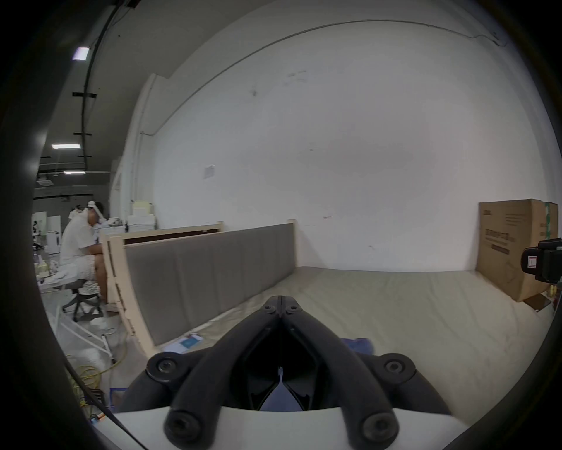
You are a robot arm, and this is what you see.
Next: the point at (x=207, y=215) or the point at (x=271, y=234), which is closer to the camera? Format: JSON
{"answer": "point at (x=271, y=234)"}
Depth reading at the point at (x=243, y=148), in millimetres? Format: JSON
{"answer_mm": 1556}
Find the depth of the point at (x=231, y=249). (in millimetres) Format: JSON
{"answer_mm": 713}
